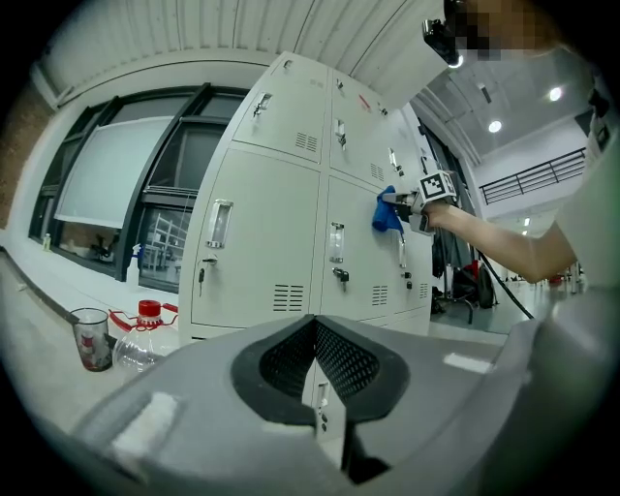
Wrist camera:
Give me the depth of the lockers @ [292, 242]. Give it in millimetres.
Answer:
Around 338 mm.
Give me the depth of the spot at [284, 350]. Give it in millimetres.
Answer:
Around 71 mm.
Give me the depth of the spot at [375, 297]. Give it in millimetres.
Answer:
Around 415 mm.
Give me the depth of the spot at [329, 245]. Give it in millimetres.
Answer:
Around 376 mm.
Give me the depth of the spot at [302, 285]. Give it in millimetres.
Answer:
Around 334 mm.
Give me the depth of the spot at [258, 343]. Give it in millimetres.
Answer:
Around 69 mm.
